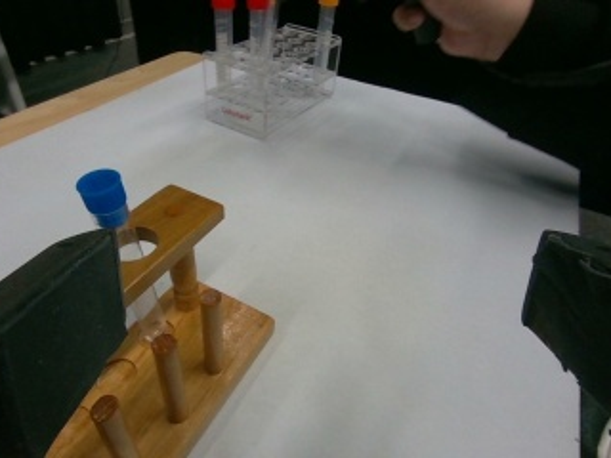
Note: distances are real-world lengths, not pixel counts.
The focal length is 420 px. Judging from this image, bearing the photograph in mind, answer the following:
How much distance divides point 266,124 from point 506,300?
0.276 m

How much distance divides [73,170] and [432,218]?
319 mm

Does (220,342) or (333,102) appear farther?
(333,102)

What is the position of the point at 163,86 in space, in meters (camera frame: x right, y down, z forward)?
(-0.182, -0.182, 0.520)

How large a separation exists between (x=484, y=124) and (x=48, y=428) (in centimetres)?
53.5

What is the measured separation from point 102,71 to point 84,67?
0.374ft

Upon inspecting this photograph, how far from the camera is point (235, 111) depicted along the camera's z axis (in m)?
0.438

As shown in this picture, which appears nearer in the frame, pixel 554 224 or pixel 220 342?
pixel 220 342

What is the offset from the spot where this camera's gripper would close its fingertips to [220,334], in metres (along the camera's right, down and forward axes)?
(-0.044, 0.042, 0.080)

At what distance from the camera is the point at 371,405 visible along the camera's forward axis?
224 mm

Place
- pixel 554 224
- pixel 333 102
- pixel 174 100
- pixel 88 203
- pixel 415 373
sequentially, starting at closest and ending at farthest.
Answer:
pixel 88 203, pixel 415 373, pixel 554 224, pixel 174 100, pixel 333 102

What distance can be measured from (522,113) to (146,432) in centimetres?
38.2

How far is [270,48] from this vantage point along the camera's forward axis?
430 mm

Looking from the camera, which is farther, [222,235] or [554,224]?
[554,224]

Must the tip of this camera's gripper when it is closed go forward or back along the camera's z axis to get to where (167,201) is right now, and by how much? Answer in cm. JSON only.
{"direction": "forward", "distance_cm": 9.0}

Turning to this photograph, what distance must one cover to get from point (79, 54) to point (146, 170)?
7.755ft

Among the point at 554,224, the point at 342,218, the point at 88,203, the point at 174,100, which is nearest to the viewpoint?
the point at 88,203

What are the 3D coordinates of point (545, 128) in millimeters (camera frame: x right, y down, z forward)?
(211, -88, 375)

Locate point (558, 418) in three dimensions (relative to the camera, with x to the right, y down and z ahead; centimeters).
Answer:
(13.6, 10.3, 22.9)

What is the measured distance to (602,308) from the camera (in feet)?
0.232

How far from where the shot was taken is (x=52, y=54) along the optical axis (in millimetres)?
2100

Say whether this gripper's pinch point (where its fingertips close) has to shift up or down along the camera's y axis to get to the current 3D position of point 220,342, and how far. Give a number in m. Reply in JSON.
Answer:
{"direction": "down", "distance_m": 0.047}

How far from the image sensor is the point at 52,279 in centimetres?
6.3

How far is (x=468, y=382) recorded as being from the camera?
9.47 inches

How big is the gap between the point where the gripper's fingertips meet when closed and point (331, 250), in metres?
0.201

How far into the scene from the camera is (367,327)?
0.264 metres

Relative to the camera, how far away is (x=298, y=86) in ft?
1.600
